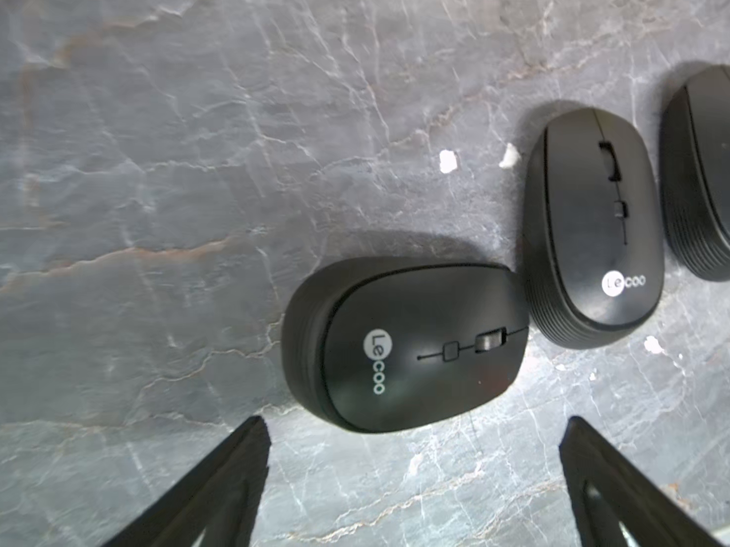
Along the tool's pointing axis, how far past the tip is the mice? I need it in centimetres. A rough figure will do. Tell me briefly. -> 6cm more.
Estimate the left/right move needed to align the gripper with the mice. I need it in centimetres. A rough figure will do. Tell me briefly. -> Around 7cm to the right.
